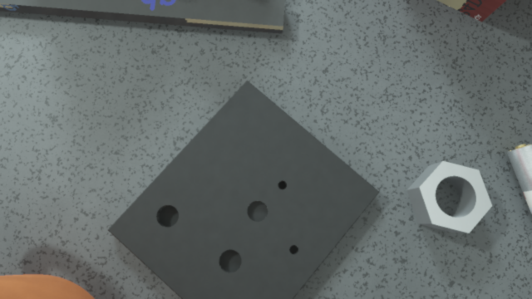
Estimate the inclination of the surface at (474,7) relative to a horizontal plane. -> 90°.
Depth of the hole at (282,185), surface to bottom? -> 0.5 centimetres.
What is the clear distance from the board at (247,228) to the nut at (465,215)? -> 1.7 centimetres.
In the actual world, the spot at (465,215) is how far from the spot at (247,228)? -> 10.8 centimetres.
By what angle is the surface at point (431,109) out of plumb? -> 90°.
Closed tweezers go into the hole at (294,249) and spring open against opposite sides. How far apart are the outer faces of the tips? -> 0.5 centimetres.
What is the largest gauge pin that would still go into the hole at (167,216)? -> 1.1 centimetres.
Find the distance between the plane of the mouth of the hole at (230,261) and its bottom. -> 0.4 centimetres.
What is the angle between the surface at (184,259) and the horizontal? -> 0°.
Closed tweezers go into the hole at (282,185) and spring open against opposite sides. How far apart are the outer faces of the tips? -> 0.5 centimetres.
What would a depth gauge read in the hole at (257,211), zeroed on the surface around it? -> 0.3 centimetres.
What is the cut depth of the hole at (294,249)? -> 0.4 centimetres.
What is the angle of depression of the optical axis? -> 79°.
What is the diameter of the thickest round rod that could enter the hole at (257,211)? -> 1.0 centimetres.
